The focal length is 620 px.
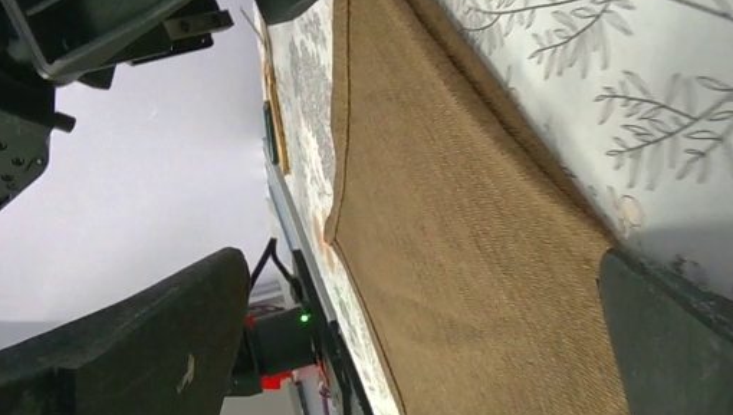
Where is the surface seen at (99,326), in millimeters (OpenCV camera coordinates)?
(-40, 18, 98)

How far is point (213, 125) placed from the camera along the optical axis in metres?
0.834

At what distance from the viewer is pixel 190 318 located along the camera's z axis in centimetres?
11.6

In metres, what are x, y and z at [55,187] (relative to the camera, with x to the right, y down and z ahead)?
(-0.385, -0.026, 0.813)

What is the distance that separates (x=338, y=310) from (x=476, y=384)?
31.5cm

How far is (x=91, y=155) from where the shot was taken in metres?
0.805

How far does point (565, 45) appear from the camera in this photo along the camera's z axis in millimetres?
150

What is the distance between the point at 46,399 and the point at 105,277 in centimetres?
91.4

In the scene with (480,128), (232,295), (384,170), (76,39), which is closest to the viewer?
(232,295)

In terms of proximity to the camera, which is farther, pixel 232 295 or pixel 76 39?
pixel 76 39

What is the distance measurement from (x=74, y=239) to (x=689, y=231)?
874 millimetres

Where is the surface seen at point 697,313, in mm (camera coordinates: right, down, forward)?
(52, 17, 93)

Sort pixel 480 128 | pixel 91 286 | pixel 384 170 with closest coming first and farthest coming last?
pixel 480 128 → pixel 384 170 → pixel 91 286

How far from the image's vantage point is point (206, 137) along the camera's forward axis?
84.2 centimetres

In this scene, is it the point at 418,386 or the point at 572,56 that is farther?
the point at 418,386

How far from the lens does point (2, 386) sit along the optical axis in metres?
0.070

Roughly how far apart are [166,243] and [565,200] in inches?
33.01

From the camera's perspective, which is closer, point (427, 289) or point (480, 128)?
point (480, 128)

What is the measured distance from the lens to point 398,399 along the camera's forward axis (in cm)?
38.1

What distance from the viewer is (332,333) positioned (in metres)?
0.617

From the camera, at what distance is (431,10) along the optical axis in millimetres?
217

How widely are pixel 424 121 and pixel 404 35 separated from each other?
0.113 feet

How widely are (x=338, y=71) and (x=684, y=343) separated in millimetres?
279
